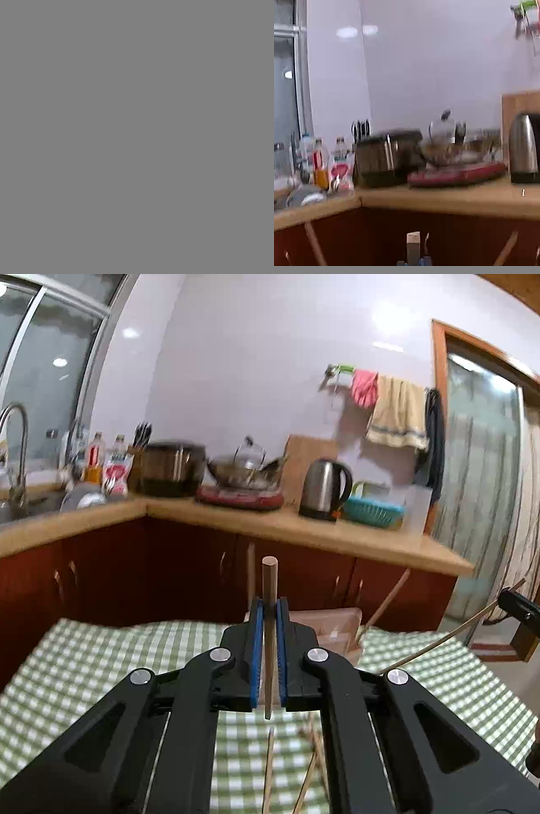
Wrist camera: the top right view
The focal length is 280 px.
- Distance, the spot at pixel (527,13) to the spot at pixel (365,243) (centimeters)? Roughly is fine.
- 123 cm
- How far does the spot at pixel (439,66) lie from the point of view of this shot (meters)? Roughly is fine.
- 1.48 m
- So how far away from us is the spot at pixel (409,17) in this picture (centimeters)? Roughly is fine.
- 162 cm
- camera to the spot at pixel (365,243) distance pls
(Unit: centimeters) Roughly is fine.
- 102 cm
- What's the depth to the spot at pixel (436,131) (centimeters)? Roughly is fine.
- 97 cm
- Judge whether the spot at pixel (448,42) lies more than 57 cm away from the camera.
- yes
